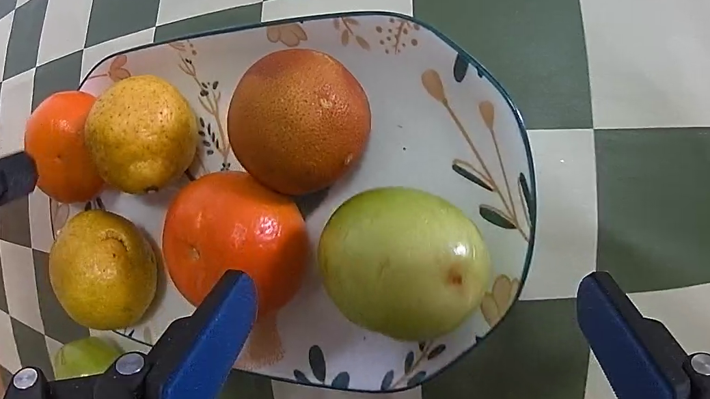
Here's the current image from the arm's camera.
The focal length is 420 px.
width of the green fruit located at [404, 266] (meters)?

0.055 meters.

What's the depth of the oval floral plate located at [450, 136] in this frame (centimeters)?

17.0 centimeters.

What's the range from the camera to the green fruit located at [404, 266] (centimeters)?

12.2 centimeters.

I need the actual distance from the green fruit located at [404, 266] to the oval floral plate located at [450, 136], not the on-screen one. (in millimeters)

66 millimeters.

